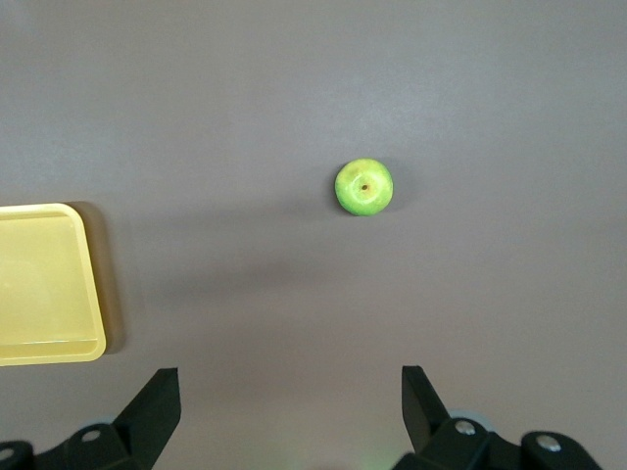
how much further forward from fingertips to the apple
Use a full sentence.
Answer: The fingertips would draw even with the apple after a forward move of 36.5 centimetres.
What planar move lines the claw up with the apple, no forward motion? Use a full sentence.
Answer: To aim the arm at the apple, jog it 8.1 centimetres to the right and 8.5 centimetres up.
